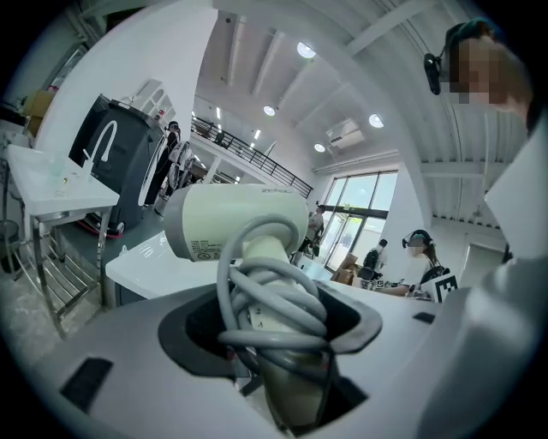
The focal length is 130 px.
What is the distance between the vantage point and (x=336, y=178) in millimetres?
6215

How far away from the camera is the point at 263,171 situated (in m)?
6.107

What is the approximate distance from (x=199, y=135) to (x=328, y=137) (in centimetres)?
611.0

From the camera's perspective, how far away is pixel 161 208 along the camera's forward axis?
6.412 ft

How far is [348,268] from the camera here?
3.280 m

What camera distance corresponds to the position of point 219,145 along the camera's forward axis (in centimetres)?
551.8

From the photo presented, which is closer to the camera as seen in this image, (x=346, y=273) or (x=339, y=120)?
(x=346, y=273)

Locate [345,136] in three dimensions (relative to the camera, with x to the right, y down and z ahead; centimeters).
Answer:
(288.6, -328.4, 425.5)

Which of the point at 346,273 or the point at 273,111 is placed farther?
the point at 273,111

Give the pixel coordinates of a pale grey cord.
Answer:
(272, 303)

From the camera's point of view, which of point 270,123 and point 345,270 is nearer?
point 345,270

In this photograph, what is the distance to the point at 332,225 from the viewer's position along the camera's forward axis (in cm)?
539.2

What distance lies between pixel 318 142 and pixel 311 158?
46.58 inches

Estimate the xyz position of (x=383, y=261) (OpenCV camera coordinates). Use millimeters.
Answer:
(2578, 992, 2411)

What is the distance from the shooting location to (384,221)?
3442 mm

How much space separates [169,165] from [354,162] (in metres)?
6.219

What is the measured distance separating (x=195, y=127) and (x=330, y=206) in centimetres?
771.2

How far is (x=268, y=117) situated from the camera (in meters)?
5.749
